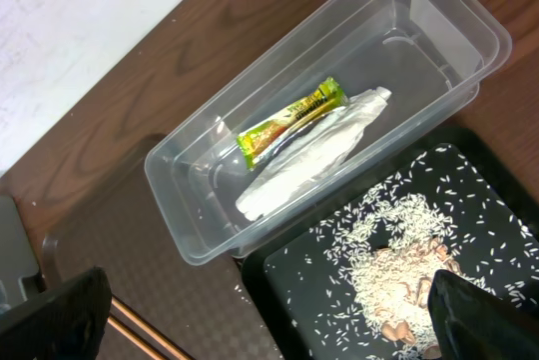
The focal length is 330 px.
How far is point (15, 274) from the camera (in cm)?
49.8
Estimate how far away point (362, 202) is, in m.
0.347
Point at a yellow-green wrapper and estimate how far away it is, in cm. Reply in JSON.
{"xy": [263, 138], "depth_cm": 37.7}
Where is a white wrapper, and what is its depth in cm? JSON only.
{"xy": [318, 151], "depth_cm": 34.8}
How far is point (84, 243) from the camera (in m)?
0.496
